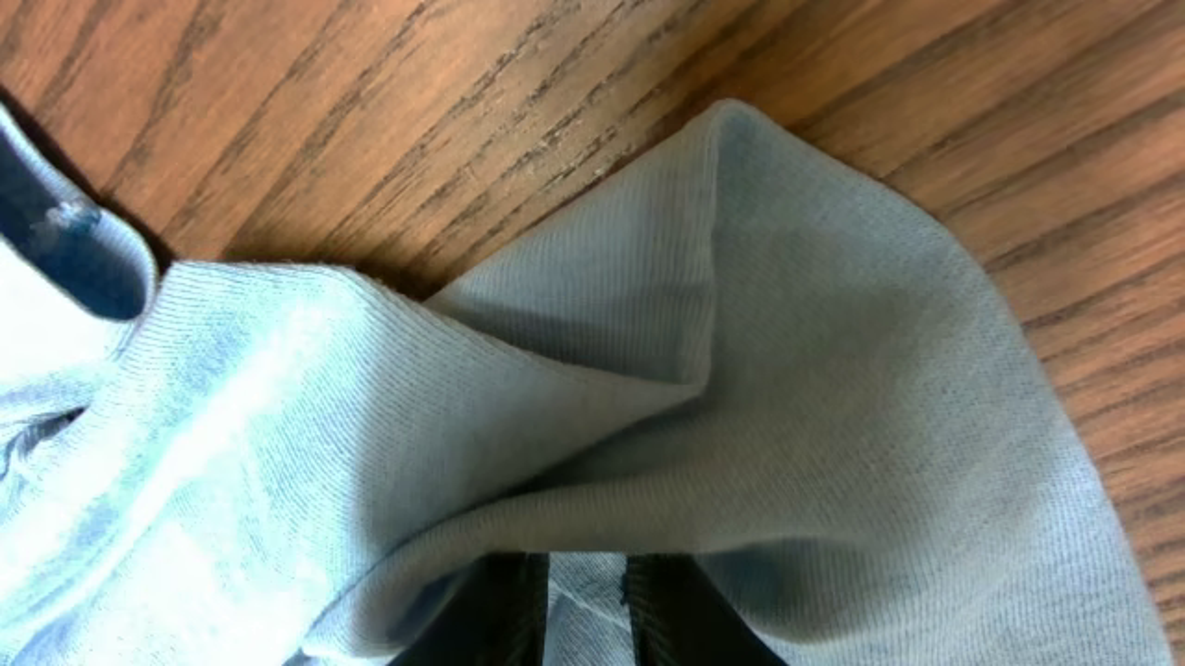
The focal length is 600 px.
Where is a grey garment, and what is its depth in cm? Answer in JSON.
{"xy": [723, 378], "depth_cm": 7.7}
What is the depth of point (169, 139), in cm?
8.1
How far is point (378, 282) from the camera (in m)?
0.081
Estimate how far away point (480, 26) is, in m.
0.070
